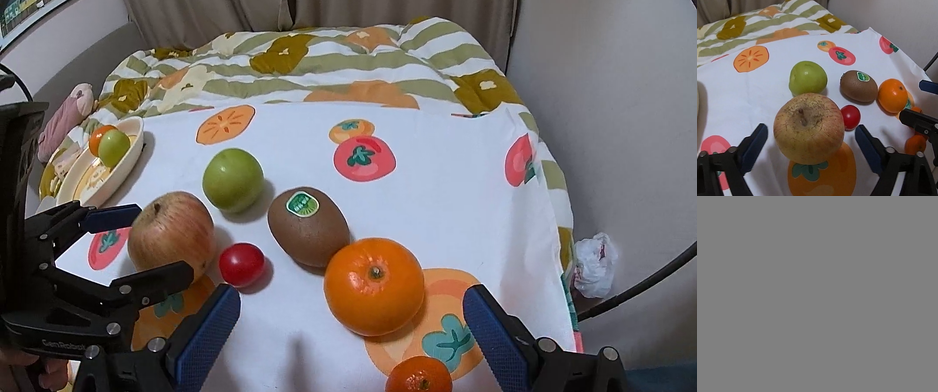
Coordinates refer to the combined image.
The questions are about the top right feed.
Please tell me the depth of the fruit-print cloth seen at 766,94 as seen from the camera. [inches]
The camera is 6.7 inches from the fruit-print cloth seen at 766,94.
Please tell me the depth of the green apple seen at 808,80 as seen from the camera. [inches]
The camera is 5.7 inches from the green apple seen at 808,80.
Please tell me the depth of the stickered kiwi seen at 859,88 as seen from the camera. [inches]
The camera is 6.3 inches from the stickered kiwi seen at 859,88.
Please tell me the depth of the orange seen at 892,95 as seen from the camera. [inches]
The camera is 6.1 inches from the orange seen at 892,95.
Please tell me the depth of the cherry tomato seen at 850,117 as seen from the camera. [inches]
The camera is 5.6 inches from the cherry tomato seen at 850,117.
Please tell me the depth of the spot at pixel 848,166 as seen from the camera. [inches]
The camera is 5.2 inches from the spot at pixel 848,166.
